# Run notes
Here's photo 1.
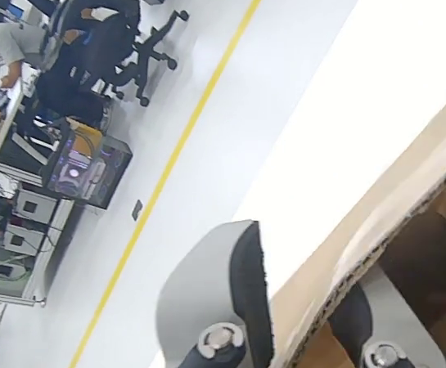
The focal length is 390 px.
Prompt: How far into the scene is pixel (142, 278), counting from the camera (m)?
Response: Pixel (142, 278) appears at a camera distance of 2.19 meters.

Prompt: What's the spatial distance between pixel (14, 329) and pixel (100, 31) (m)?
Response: Measured in 3D, the distance from pixel (14, 329) to pixel (100, 31) is 2.93 meters.

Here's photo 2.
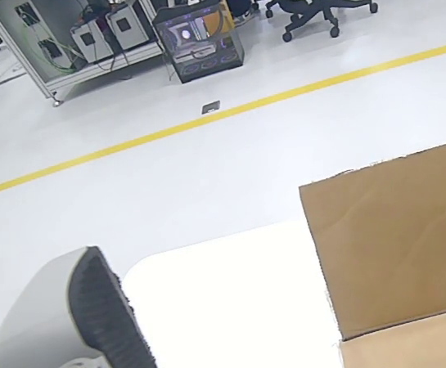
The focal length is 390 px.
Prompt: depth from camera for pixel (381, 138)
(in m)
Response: From the lens, pixel (381, 138) is about 1.71 meters away.

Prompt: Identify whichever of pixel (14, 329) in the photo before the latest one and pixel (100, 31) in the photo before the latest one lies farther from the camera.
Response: Of pixel (14, 329) in the photo before the latest one and pixel (100, 31) in the photo before the latest one, the one farther from the camera is pixel (14, 329) in the photo before the latest one.

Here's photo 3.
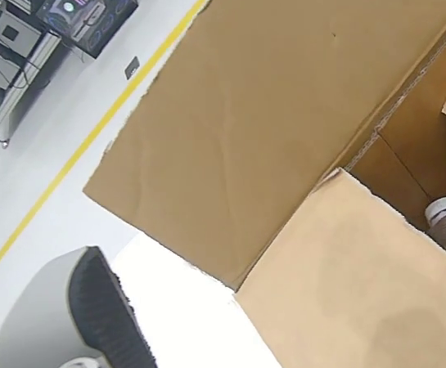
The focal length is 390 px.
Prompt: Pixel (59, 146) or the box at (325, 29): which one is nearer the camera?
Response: For pixel (59, 146) versus the box at (325, 29), closer to the camera is the box at (325, 29).

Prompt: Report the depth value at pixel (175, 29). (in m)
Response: Pixel (175, 29) sits 2.30 meters from the camera.

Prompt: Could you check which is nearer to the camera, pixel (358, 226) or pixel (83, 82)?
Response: In this photo, of pixel (358, 226) and pixel (83, 82), the one closer to the camera is pixel (358, 226).

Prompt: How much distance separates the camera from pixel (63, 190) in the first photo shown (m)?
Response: Pixel (63, 190) in the first photo shown has a depth from the camera of 2.93 meters.

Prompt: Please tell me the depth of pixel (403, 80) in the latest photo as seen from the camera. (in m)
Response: The image puts pixel (403, 80) in the latest photo at a depth of 0.26 meters.

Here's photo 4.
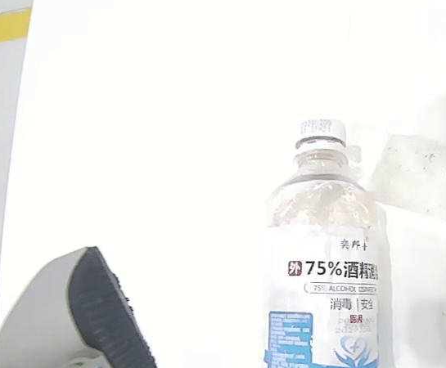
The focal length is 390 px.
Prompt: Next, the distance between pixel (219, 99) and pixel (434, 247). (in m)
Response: The 3D distance between pixel (219, 99) and pixel (434, 247) comes to 0.18 meters.

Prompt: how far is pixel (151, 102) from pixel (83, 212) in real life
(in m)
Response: Pixel (83, 212) and pixel (151, 102) sit about 0.10 meters from each other.

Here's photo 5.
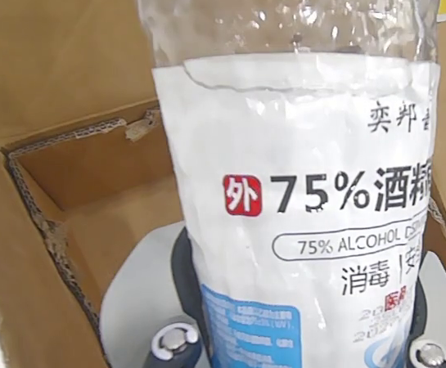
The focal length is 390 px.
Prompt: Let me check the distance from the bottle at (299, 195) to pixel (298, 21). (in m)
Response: Straight-line distance, the bottle at (299, 195) to pixel (298, 21): 0.03 meters.

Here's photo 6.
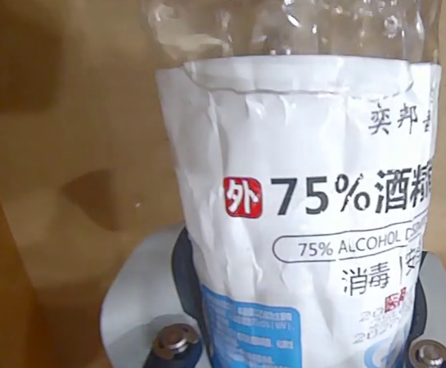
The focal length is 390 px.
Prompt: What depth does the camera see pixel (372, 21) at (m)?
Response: From the viewpoint of this photo, pixel (372, 21) is 0.07 meters away.

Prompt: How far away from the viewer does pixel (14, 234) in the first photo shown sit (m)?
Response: In camera coordinates, pixel (14, 234) in the first photo shown has a depth of 3.29 meters.

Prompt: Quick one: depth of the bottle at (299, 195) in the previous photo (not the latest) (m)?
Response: The distance from the camera to the bottle at (299, 195) in the previous photo (not the latest) comes out to 0.08 meters.

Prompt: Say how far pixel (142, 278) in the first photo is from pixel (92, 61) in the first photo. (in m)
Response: From pixel (142, 278) in the first photo to pixel (92, 61) in the first photo it is 1.57 meters.

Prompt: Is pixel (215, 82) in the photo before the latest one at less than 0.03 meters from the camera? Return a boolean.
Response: false

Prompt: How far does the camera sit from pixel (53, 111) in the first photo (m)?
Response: The z-distance from the camera to pixel (53, 111) in the first photo is 3.48 meters.

